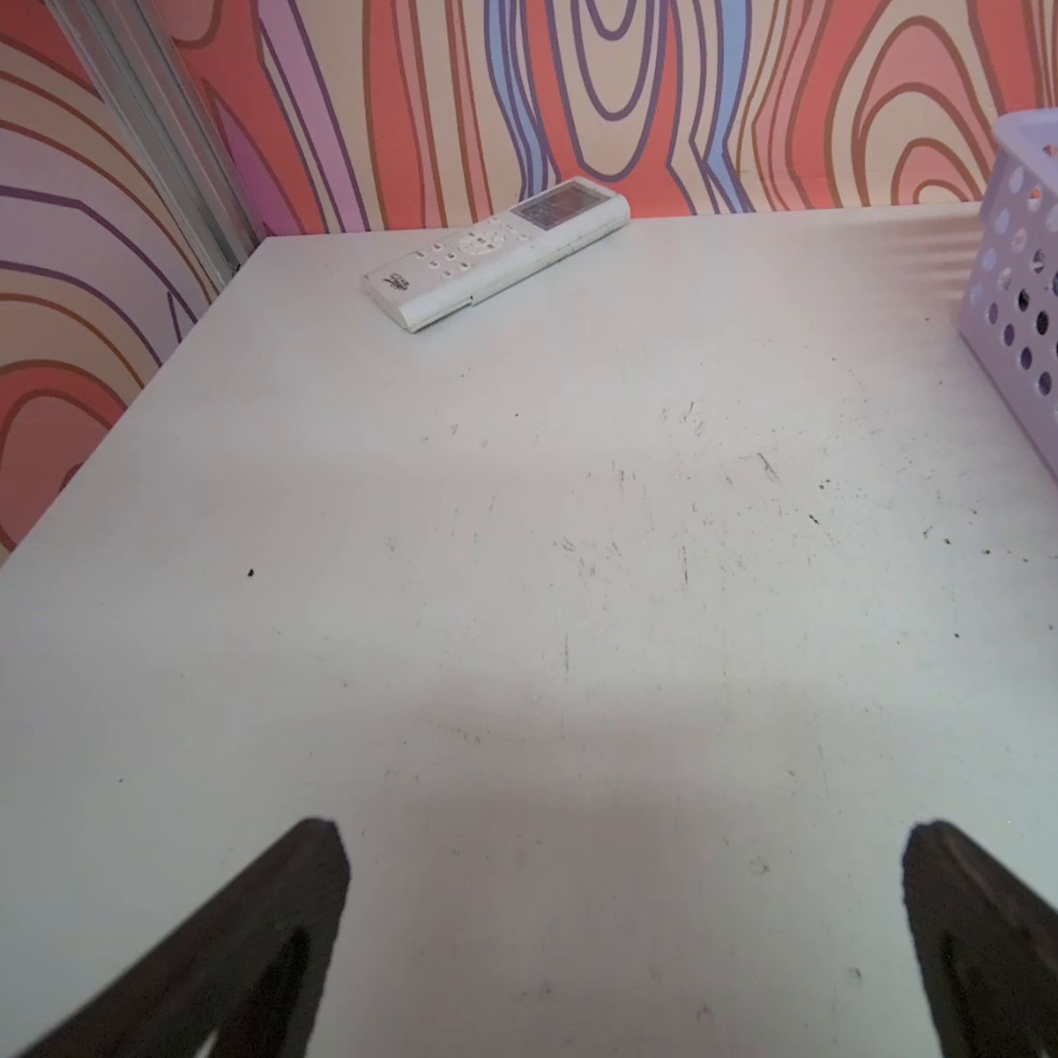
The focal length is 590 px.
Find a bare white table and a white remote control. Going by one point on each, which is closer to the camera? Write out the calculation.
Bare white table: at (505, 597), depth ≈ 21.3 cm
White remote control: at (496, 253), depth ≈ 33.4 cm
Depths: 21.3 < 33.4
Answer: bare white table
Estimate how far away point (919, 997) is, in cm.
13.7
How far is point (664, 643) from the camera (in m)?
0.197
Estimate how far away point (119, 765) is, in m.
0.185
